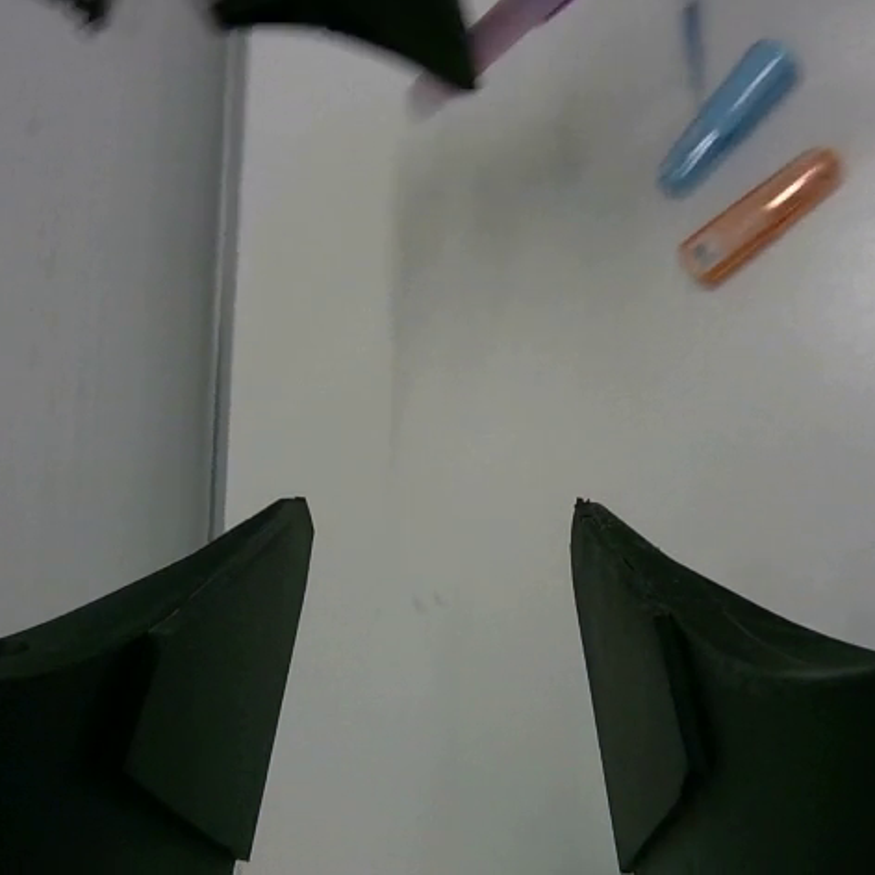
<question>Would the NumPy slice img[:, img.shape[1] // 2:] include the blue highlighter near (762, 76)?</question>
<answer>yes</answer>
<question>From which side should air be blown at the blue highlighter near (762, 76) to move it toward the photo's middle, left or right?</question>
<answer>right</answer>
